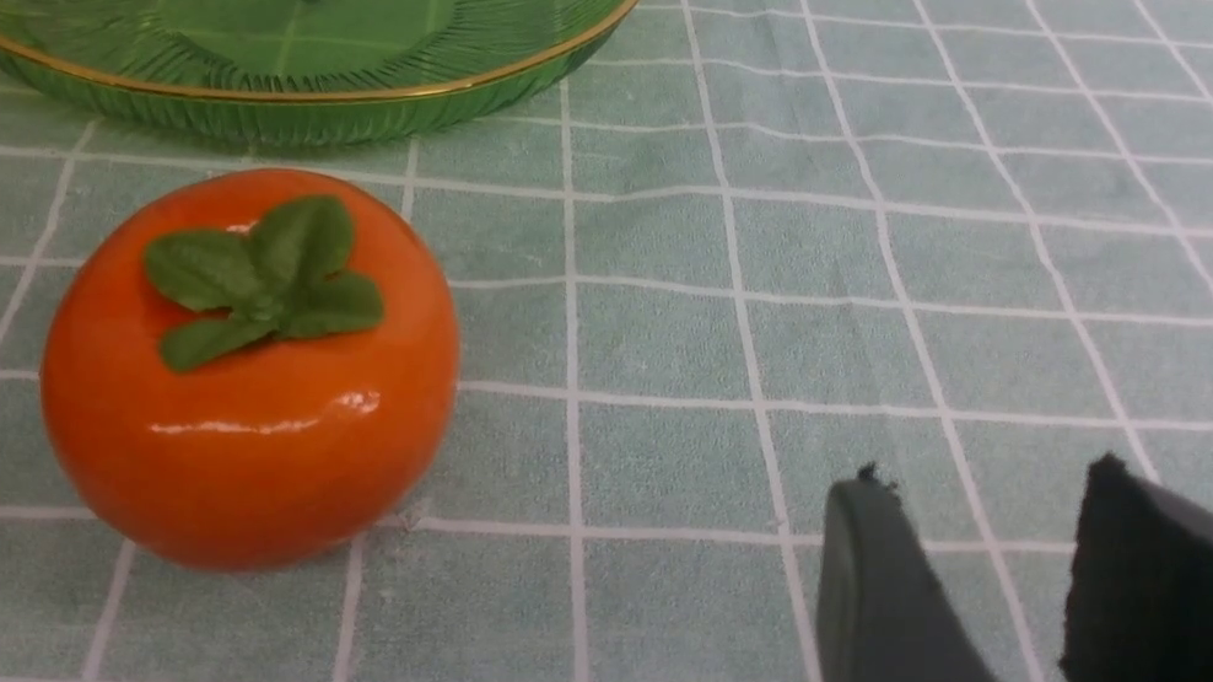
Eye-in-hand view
Question: I'm about to grab the persimmon. How wide is it? Round it.
Answer: 8 centimetres

Question: What's the depth of the persimmon in this frame? Round it.
Answer: 20 centimetres

